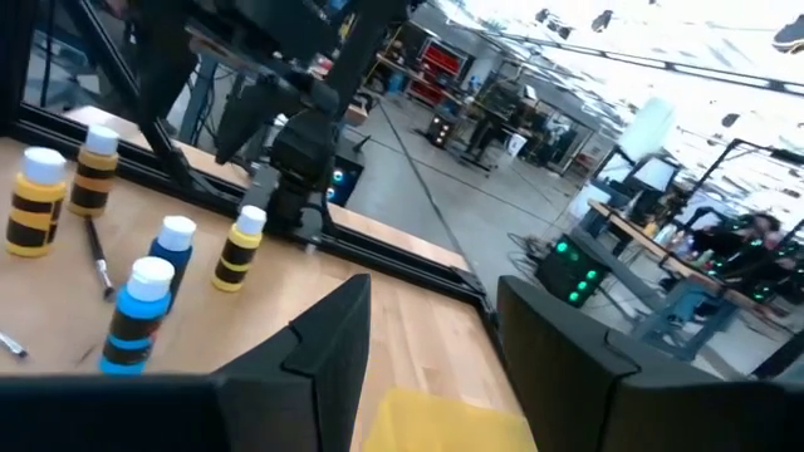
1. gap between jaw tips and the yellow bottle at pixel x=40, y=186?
~402mm.
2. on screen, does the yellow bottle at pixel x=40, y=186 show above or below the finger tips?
Above.
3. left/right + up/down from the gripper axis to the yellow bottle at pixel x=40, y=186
Left 320mm, down 38mm.
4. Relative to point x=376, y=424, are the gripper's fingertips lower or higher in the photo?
Higher.
